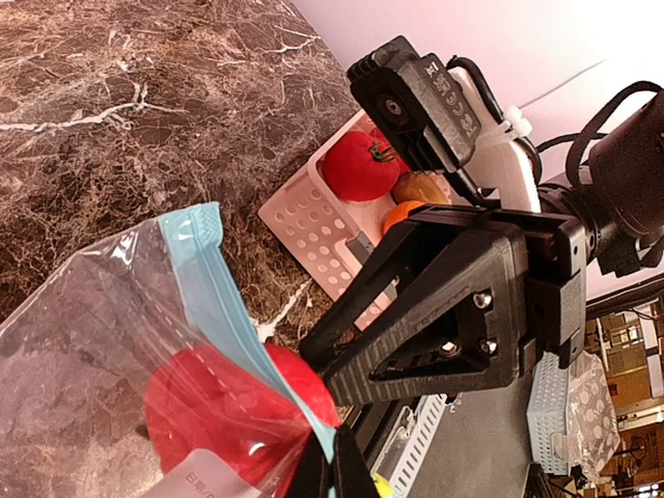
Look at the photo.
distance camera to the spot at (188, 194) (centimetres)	26.6
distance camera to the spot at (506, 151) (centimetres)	13.2
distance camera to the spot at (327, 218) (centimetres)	27.0
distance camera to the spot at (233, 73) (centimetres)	35.4
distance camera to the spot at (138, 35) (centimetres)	27.5
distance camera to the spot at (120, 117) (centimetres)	24.1
